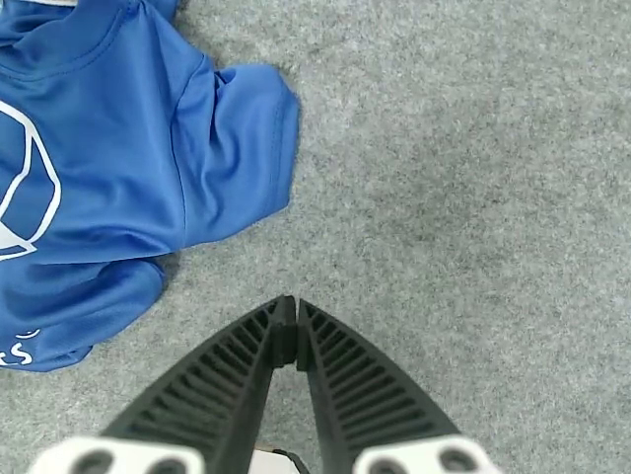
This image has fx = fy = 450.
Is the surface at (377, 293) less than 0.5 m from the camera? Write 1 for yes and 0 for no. 1
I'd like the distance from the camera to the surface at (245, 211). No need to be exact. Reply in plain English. The range from the camera to the surface at (245, 211) is 0.26 m.
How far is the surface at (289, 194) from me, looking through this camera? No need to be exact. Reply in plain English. From the viewpoint of this photo, the surface at (289, 194) is 0.27 m away.
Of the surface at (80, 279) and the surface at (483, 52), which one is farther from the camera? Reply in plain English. Looking at the surface at (483, 52) and the surface at (80, 279), the one further back is the surface at (483, 52).
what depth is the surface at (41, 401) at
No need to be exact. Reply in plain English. The camera sees the surface at (41, 401) at a depth of 0.26 m.
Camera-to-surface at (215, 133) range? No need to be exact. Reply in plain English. In this image, the depth of the surface at (215, 133) is roughly 0.25 m.
